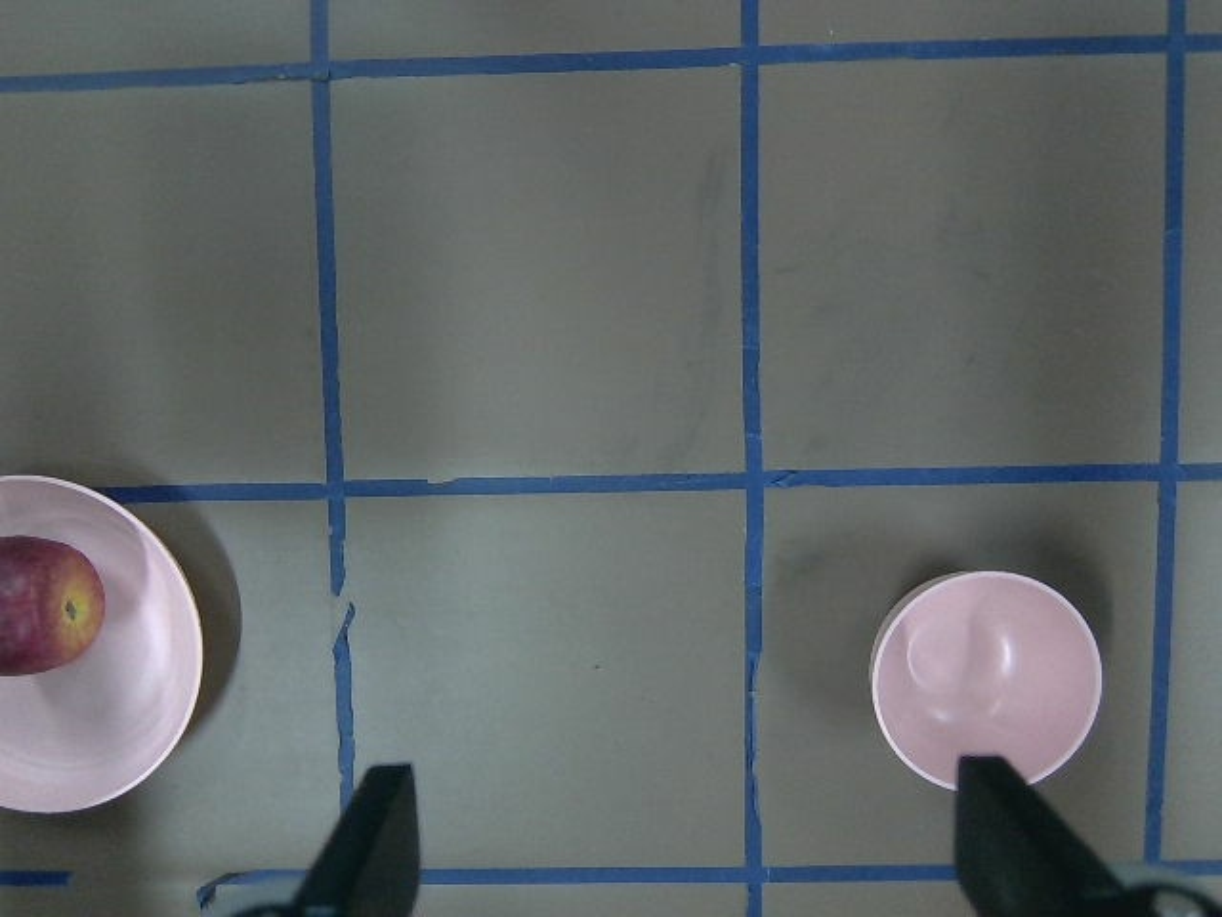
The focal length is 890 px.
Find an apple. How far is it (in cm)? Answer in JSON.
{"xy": [52, 597], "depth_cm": 45.9}
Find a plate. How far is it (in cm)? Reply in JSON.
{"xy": [90, 725], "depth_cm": 52.2}
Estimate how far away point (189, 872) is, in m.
0.533
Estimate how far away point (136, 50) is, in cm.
49.4
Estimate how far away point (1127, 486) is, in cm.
50.1
